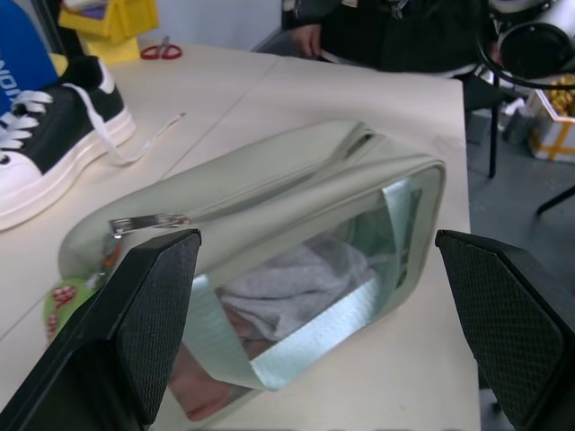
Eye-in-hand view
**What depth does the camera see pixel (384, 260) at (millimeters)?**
263 mm

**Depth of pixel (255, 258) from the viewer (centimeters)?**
18.7 cm

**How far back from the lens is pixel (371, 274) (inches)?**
10.8 in

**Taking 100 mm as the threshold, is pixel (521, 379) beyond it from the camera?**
No

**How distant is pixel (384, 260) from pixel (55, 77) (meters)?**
0.502 m

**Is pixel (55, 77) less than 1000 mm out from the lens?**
Yes

